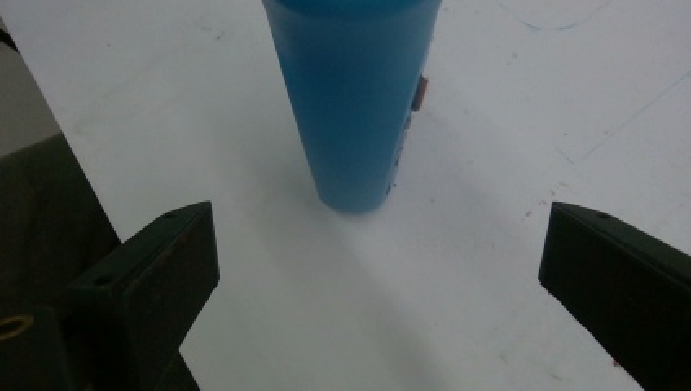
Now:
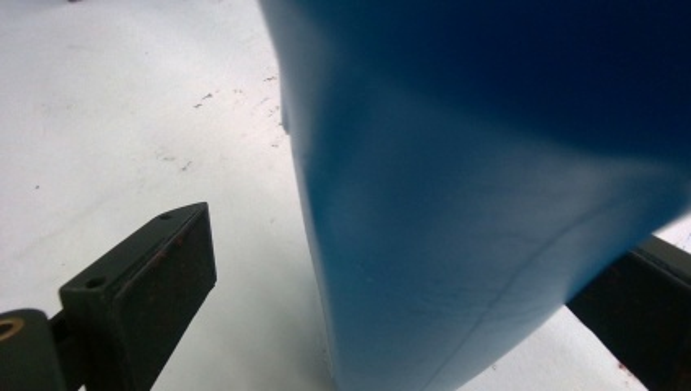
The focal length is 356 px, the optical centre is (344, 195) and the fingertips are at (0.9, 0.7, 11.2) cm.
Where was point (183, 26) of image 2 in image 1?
out of view
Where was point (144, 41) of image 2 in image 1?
out of view
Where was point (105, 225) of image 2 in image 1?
[161, 80]
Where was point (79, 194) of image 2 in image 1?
[139, 53]
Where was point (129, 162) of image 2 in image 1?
[175, 29]
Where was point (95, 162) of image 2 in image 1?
[149, 27]
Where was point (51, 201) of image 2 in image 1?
[120, 55]
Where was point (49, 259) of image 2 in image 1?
[123, 101]
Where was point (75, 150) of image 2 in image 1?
[132, 16]
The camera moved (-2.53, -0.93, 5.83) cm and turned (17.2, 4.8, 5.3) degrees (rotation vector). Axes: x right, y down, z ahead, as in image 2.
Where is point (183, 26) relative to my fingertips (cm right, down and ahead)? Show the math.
In image 1: out of view, so can't triangulate
Estimated depth ≈ 28.5 cm
Right of the camera ≈ -13.1 cm
Down from the camera ≈ -13.6 cm
From the fingertips = (right, down, depth) - fingertips = (-13.1, -13.6, 28.5) - (0.9, 0.7, 11.2) = (-14.0, -14.3, 17.3) cm
Is that point where the fingertips would close? no
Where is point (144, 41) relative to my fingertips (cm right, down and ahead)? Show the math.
In image 1: out of view, so can't triangulate
Estimated depth ≈ 27.3 cm
Right of the camera ≈ -15.6 cm
Down from the camera ≈ -11.9 cm
From the fingertips = (right, down, depth) - fingertips = (-15.6, -11.9, 27.3) - (0.9, 0.7, 11.2) = (-16.5, -12.6, 16.1) cm
Is that point where the fingertips would close? no
